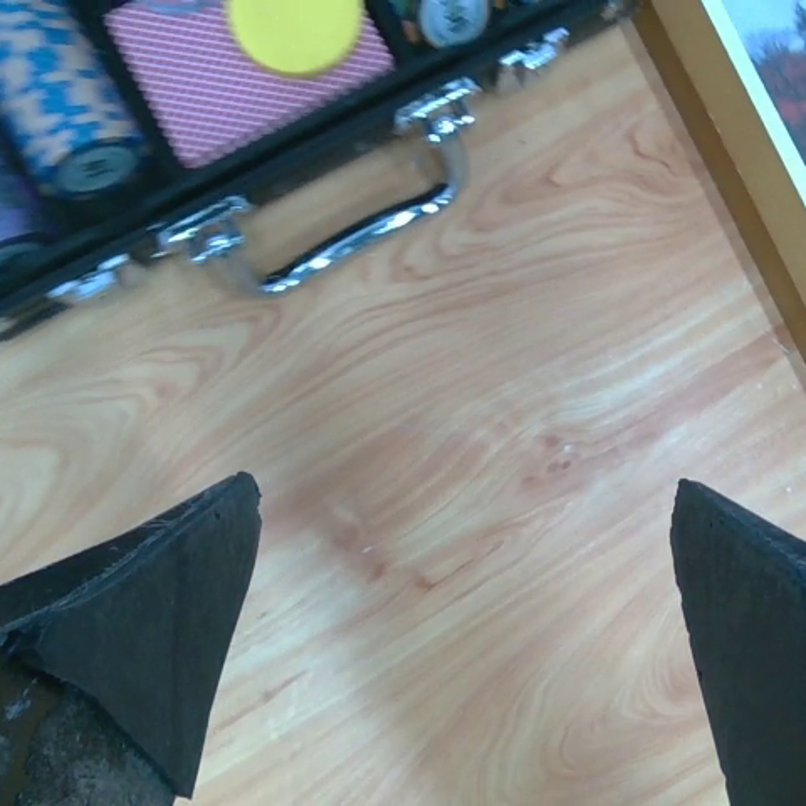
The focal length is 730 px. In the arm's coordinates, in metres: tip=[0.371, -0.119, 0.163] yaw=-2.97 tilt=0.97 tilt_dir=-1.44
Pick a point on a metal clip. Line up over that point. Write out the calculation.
Metal clip: at (526, 62)
Where the gripper would land: (442, 481)
Gap right in the picture ~ 0.028 m
Gap up in the picture ~ 0.156 m
Picture right, in the arm's axes = (cos(yaw), sin(yaw)) = (cos(-2.97), sin(-2.97)) = (-0.985, -0.171)
Picture up, in the arm's axes = (-sin(yaw), cos(yaw)) = (0.171, -0.985)
Move = gap right * picture right + gap up * picture up = 0.028 * (-0.985, -0.171) + 0.156 * (0.171, -0.985) = (-0.001, -0.158) m
Goal = tip + move = (0.371, -0.119) + (-0.001, -0.158) = (0.370, -0.277) m
Distance to move = sqrt((-0.001)**2 + (-0.158)**2) = 0.158 m
Lined up already (within 0.02 m)? 0.158 >= 0.02, so no
